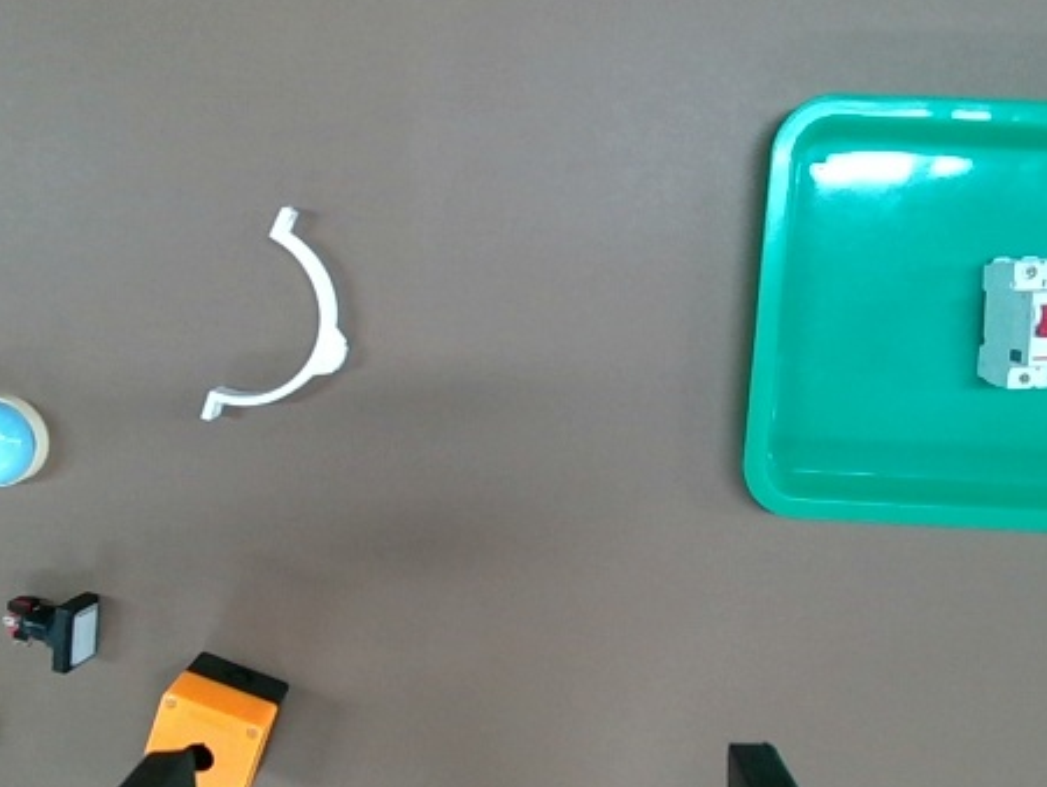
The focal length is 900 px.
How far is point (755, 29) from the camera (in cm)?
55.5
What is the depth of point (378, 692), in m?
0.663
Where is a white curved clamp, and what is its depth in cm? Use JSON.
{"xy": [333, 348], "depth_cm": 59.2}
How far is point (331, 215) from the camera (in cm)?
59.3
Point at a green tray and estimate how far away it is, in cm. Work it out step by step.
Pixel: (896, 196)
Edges: (1000, 527), (1017, 103)
Size in the image = √((1017 − 1000)² + (527 − 103)²) = 424 px
True size ≈ 26.4 cm
Depth = focal length × true size ÷ size in the image = 900 × 26.4 ÷ 424 = 56.0 cm
